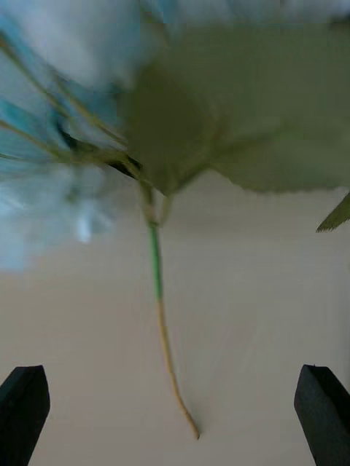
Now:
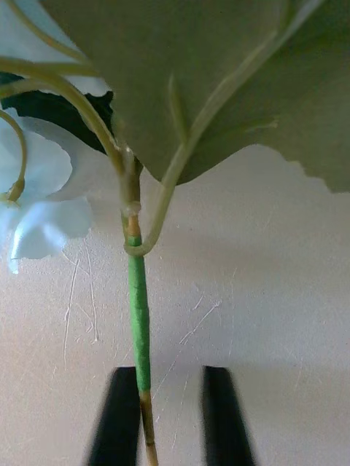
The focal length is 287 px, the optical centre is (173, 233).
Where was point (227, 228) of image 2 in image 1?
[196, 204]
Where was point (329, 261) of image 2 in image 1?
[256, 219]
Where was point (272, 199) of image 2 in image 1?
[221, 185]
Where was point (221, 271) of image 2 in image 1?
[193, 230]
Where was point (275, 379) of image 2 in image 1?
[228, 290]
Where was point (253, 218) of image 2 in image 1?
[210, 197]
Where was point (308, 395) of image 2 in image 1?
[248, 297]
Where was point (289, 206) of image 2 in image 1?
[231, 188]
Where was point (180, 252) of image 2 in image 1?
[169, 220]
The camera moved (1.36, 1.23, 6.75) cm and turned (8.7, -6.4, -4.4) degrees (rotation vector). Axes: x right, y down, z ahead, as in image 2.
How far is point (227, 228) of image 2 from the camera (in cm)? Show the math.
Same point in image 1: (196, 204)
Lens distortion: small
Corrected for the turn = (196, 204) rotated by (-8.7, 6.4, 4.4) degrees = (229, 251)
Disparity in y = 251 − 228 = 23 px
Pixels from centre = 251 − 233 = 18 px
Depth = (focal length × move down − pixels from centre × move ahead) / disparity = (287 × 1.23 − 18 × 6.75) / 23 = (353.01 − 121.5) / 23 = 231.51 / 23 = 10.1 cm
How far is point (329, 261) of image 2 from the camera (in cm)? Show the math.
Same point in image 1: (256, 219)
Lens distortion: small
Corrected for the turn = (256, 219) rotated by (-8.7, 6.4, 4.4) degrees = (292, 271)
Disparity in x = 292 − 329 = -37 px
Pixels from centre = 292 − 173 = 119 px
Depth = (focal length × move right − pixels from centre × move ahead) / disparity = (287 × 1.36 − 119 × 6.75) / (-37) = (390.32 − 803.25) / (-37) = -412.93 / (-37) = 11.2 cm
